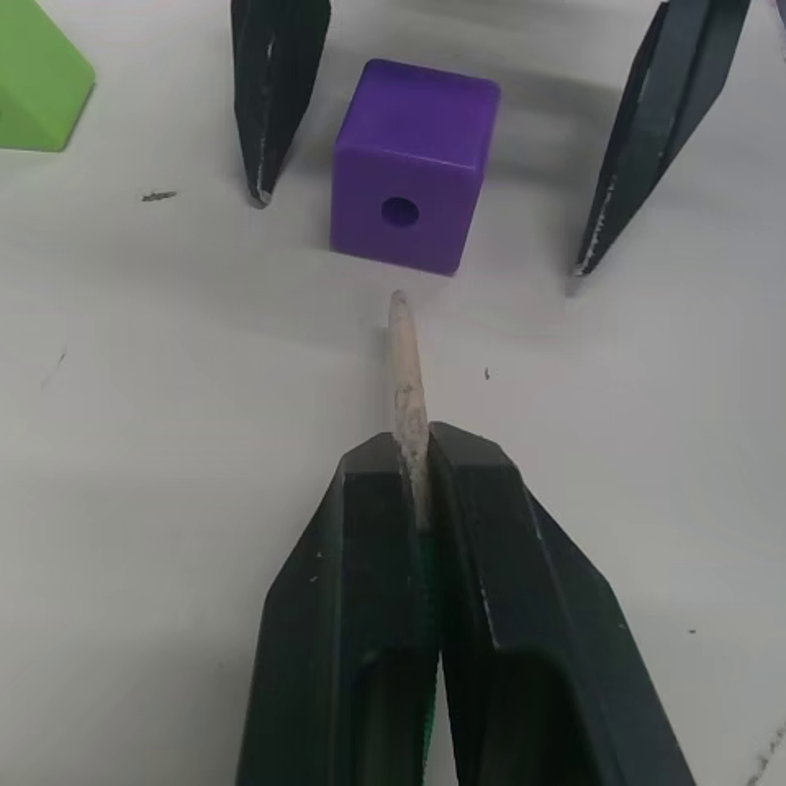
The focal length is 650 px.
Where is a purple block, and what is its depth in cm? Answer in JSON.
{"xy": [416, 159], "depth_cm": 11.3}
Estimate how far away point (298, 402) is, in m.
0.114
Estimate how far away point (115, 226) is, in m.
0.135
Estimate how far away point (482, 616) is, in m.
0.060
